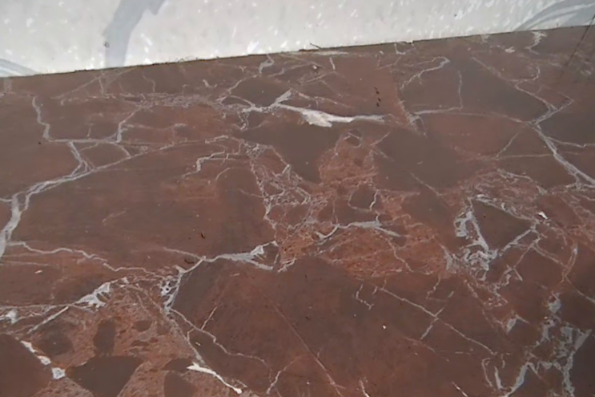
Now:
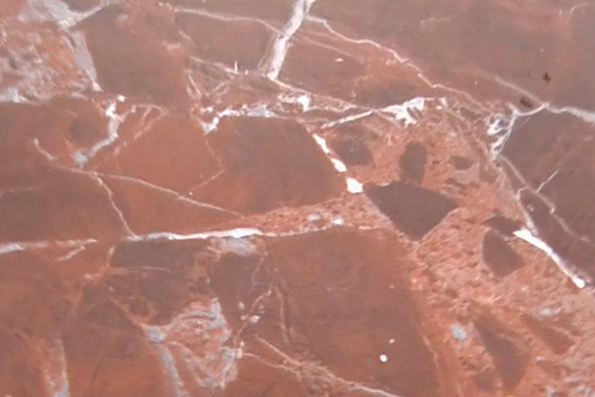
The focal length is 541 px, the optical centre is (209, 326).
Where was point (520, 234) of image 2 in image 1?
[192, 367]
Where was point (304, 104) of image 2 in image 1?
[12, 318]
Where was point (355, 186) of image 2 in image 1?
[59, 373]
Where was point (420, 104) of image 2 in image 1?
[106, 288]
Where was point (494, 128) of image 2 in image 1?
[166, 289]
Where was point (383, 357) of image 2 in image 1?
out of view
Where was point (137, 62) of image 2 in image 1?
out of view
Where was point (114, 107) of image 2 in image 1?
out of view
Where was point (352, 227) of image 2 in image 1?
out of view
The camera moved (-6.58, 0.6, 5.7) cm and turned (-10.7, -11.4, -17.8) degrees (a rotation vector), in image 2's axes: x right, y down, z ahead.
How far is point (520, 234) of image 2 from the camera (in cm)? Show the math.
Match in image 1: (192, 367)
Lens distortion: small
With the camera's turn undone = (192, 367) rotated by (10.7, 11.4, 17.8) degrees = (303, 276)
Shift in x = 303 - 520 = -217 px
Pixels from centre = 303 - 209 = 94 px
Depth = (focal length × move right - pixels from centre × move ahead) / shift = (541 × (-6.58) - 94 × 5.7) / (-217) = (-3559.78 - 535.8) / (-217) = -4095.58 / (-217) = 18.9 cm
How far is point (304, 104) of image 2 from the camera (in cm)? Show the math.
Match in image 1: (12, 318)
Lens distortion: small, but non-square pixels can throw off triangulation
Depth by eye ≈ 20.5 cm
